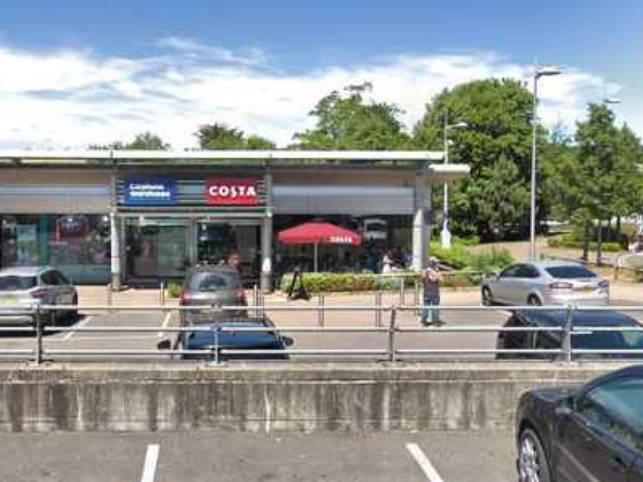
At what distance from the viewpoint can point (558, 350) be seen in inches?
355

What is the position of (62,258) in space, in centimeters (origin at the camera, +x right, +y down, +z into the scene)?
(-1052, 70, 2934)

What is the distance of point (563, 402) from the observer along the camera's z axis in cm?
603

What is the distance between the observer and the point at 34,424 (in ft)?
25.3

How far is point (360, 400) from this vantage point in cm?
823

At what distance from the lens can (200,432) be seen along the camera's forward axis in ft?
25.9

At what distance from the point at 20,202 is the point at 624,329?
25.1 meters

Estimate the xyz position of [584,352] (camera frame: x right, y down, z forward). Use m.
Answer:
(3.09, 1.33, 9.26)

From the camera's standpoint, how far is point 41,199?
28.8 m

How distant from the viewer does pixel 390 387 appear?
8.28 m

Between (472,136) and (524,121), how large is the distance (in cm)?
521

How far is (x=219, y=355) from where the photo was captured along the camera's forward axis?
28.2 ft

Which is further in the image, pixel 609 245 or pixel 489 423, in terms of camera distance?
pixel 609 245

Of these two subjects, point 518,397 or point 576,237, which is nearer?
point 518,397

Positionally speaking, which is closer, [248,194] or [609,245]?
[248,194]

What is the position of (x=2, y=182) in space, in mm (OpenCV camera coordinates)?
(-12575, -2315, 28387)

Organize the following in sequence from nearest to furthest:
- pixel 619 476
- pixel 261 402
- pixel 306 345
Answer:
pixel 619 476, pixel 261 402, pixel 306 345

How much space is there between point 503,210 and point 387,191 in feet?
102

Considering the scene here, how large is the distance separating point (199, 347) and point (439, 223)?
2195 inches

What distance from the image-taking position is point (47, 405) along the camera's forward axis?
7.74 m

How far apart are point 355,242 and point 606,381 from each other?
22.8 m

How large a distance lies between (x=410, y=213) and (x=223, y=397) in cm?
2354

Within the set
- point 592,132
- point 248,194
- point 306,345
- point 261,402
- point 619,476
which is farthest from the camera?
point 592,132
